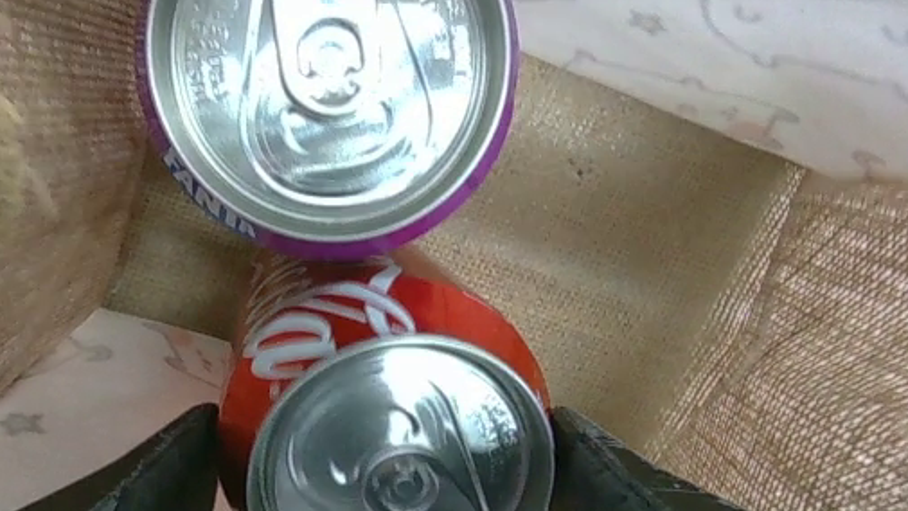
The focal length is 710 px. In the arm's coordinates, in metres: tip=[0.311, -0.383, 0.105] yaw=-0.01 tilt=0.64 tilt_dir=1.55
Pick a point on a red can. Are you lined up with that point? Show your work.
Red can: pixel (398, 479)
Where the gripper would land if lowered straight down: (384, 426)
Error right in the image ~ 0.002 m
Error up in the image ~ 0.005 m (measured in the arm's xy plane; from this camera angle, the point appears below the landing spot)
Image right, in the arm's axes = (cos(yaw), sin(yaw)) = (cos(-0.01), sin(-0.01)) = (1.000, -0.010)
Image up, in the arm's axes = (-sin(yaw), cos(yaw)) = (0.010, 1.000)
Move = error right * image right + error up * image up = 0.002 * (1.000, -0.010) + 0.005 * (0.010, 1.000) = (0.002, 0.005) m
New position = tip + move = (0.311, -0.383) + (0.002, 0.005) = (0.313, -0.378) m
Distance to move = sqrt(0.002**2 + 0.005**2) = 0.005 m
Lined up (within 0.02 m)? 0.005 < 0.02, so yes
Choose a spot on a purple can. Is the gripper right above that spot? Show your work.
Purple can: pixel (329, 65)
Where the gripper would land if lowered straight down: (384, 426)
Error right in the image ~ -0.008 m
Error up in the image ~ 0.067 m
Image right, in the arm's axes = (cos(yaw), sin(yaw)) = (cos(-0.01), sin(-0.01)) = (1.000, -0.010)
Image up, in the arm's axes = (-sin(yaw), cos(yaw)) = (0.010, 1.000)
Move = error right * image right + error up * image up = -0.008 * (1.000, -0.010) + 0.067 * (0.010, 1.000) = (-0.007, 0.067) m
New position = tip + move = (0.311, -0.383) + (-0.007, 0.067) = (0.304, -0.316) m
Distance to move = sqrt((-0.007)**2 + 0.067**2) = 0.067 m
Lined up (within 0.02 m)? 0.067 >= 0.02, so no
